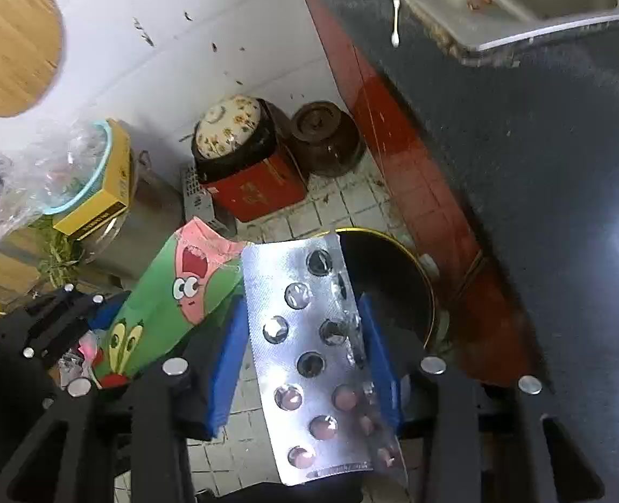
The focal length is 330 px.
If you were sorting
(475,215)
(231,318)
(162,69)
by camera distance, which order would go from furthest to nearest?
1. (162,69)
2. (475,215)
3. (231,318)

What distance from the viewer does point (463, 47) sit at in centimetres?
19.3

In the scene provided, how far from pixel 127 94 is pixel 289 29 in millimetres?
512

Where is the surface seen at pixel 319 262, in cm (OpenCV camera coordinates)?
(0.4, 0.5, 13.6)

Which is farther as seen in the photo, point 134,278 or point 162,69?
point 134,278

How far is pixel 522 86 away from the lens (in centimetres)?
17.8

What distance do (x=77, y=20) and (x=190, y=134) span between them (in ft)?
1.84

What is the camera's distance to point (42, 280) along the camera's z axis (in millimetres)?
776

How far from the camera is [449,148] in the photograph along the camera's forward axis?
0.18 m

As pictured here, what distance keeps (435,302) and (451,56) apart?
29.6 centimetres

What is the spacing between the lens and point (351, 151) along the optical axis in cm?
98.6

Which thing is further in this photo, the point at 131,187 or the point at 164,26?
the point at 131,187

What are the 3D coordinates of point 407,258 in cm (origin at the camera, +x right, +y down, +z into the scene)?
(13.4, 1.1, 43.7)

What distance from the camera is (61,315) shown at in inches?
6.56

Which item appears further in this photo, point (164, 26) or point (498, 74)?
point (164, 26)

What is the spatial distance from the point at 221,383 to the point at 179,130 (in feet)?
3.54

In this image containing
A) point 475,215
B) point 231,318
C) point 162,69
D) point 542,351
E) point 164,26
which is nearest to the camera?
point 231,318

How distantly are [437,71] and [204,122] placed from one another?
822mm

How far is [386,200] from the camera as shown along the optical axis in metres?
1.01

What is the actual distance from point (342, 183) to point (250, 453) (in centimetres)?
92.3

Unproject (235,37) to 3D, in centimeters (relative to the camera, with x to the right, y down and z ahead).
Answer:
(-20.3, -58.1, 74.7)

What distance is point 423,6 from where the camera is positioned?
0.711 ft

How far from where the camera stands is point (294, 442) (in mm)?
99
